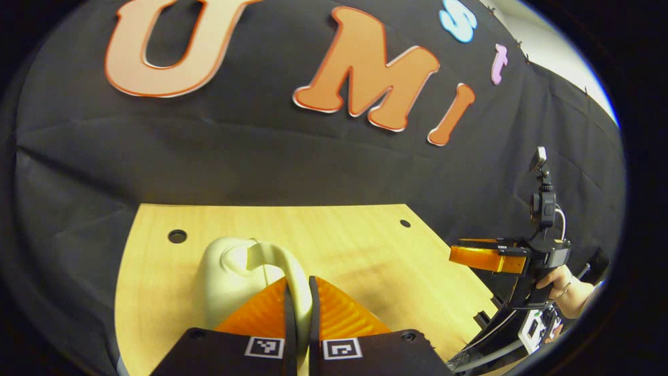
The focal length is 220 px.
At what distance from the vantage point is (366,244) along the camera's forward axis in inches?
27.48

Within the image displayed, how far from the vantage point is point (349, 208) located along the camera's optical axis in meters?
0.855

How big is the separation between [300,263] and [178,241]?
34.1 centimetres

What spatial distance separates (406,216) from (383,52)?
0.769m

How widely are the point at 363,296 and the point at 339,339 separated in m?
0.511

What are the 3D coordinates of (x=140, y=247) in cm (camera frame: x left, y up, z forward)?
(48.4, -17.4, 35.9)

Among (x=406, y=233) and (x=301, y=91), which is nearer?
(x=301, y=91)

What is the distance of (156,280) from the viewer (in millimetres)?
313

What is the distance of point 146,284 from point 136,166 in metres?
0.335

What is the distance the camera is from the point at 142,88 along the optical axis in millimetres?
250

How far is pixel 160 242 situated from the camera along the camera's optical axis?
0.407 meters

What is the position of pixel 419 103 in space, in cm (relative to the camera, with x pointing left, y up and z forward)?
(-25.0, 26.6, 53.4)

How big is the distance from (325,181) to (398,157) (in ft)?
0.840

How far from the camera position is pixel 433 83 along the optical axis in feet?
1.609

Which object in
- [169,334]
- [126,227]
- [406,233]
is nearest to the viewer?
[169,334]

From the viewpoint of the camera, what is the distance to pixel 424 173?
29.96 inches

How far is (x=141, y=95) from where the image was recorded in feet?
0.859

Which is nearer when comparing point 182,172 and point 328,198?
point 182,172

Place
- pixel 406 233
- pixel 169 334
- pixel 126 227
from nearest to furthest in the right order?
pixel 169 334 < pixel 126 227 < pixel 406 233

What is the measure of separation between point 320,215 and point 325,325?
68.2 centimetres

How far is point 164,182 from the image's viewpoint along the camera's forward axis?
17.78 inches

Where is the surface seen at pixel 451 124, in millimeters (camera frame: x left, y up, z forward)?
(-403, 240, 618)

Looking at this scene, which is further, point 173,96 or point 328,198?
point 328,198
